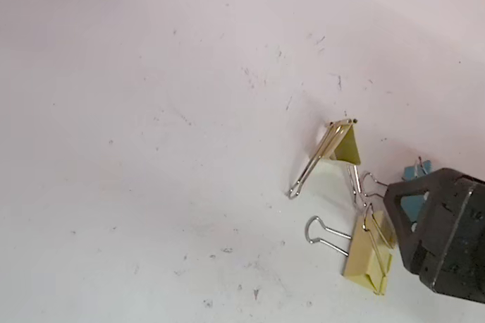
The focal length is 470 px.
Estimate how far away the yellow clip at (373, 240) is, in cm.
35.2
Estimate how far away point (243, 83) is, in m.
0.401
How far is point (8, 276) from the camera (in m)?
0.300
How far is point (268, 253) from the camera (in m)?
0.349
